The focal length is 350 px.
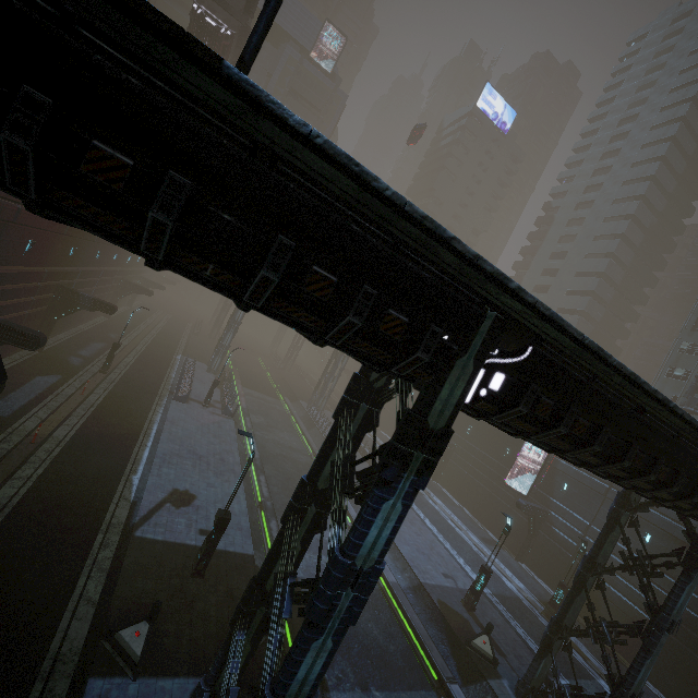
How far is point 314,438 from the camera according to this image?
36.7 meters

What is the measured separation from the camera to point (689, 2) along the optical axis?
55031mm

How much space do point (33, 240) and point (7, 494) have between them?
13207 millimetres

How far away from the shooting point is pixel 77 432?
58.0 feet

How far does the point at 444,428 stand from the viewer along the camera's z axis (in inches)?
263

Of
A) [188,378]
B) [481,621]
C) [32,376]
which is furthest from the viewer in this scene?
[188,378]

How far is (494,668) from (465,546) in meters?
11.4

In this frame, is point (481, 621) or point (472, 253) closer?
point (472, 253)

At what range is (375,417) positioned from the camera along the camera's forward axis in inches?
352

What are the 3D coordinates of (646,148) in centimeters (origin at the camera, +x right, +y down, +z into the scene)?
(4354, -2932, 5112)

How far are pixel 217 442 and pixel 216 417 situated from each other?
14.6ft

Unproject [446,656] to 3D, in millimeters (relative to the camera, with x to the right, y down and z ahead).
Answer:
(4510, 14185, 16125)

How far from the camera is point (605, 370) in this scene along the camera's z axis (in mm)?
6938

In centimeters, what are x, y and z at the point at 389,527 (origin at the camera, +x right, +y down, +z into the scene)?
(78, 342, 669)

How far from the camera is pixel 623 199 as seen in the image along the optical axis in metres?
51.4

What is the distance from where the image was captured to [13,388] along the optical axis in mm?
18625

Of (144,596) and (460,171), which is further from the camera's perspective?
(460,171)

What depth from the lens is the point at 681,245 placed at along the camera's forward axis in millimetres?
70750

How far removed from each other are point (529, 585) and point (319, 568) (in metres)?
25.5

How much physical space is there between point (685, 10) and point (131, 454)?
95.2m

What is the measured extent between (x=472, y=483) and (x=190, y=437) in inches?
1107

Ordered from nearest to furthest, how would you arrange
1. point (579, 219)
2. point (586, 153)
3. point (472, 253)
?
point (472, 253) → point (579, 219) → point (586, 153)

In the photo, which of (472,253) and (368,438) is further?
(368,438)
